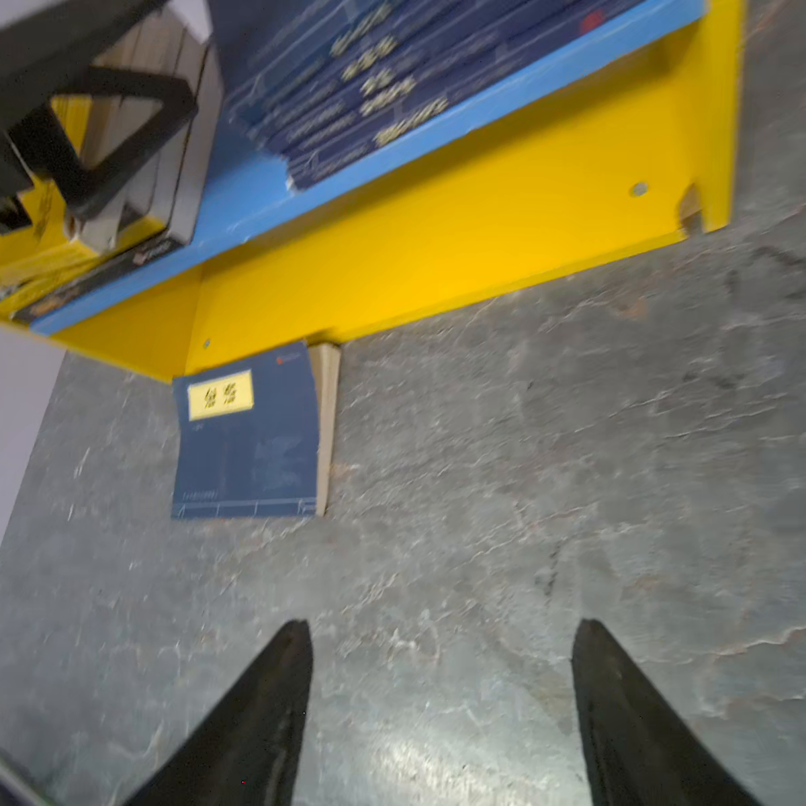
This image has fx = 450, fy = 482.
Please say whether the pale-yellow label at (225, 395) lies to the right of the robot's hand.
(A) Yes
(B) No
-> (B) No
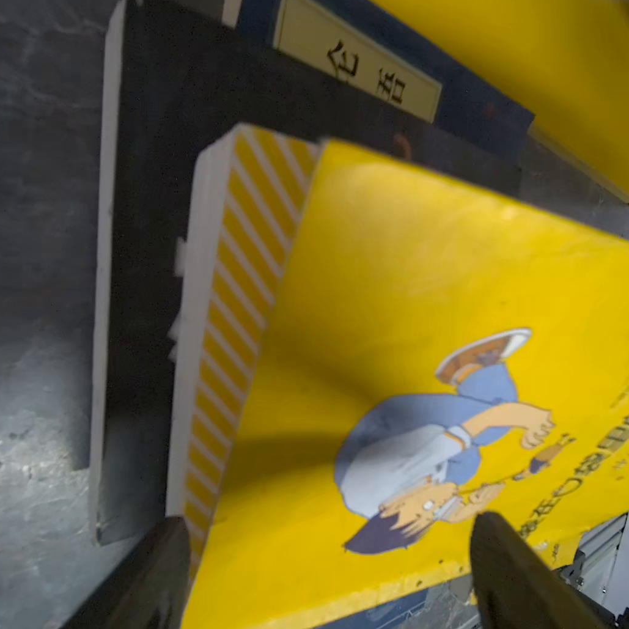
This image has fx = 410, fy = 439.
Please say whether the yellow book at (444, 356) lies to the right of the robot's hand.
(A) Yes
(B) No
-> (A) Yes
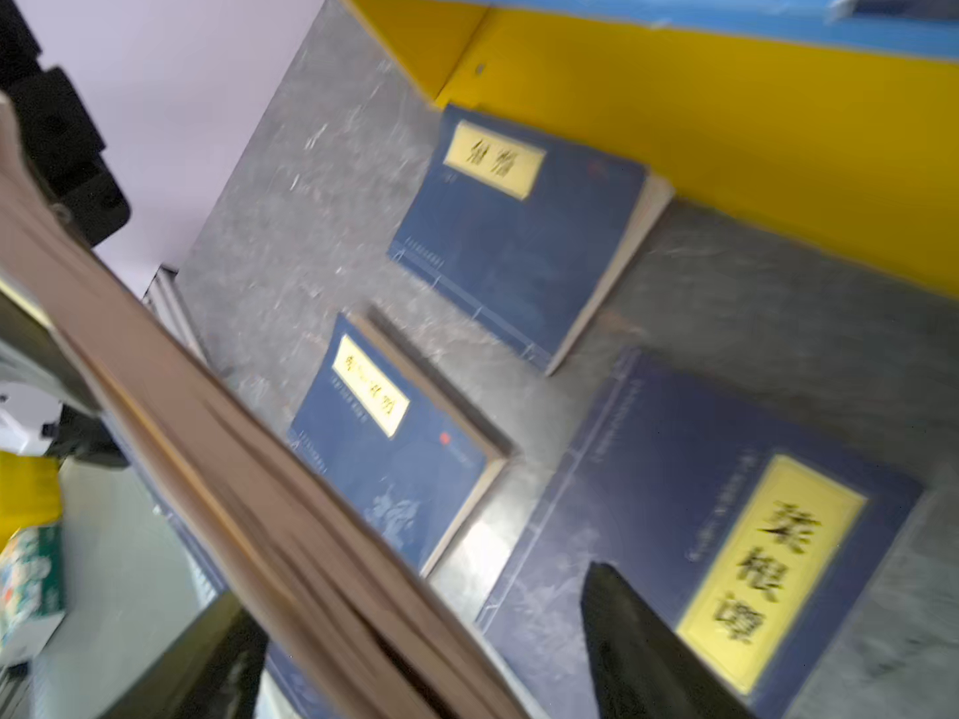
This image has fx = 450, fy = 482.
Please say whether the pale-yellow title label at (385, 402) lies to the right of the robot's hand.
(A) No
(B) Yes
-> (A) No
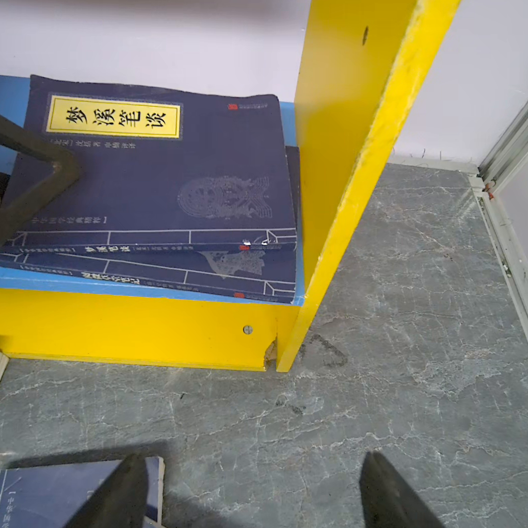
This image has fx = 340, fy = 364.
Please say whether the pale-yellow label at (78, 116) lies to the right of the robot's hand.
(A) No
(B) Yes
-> (A) No
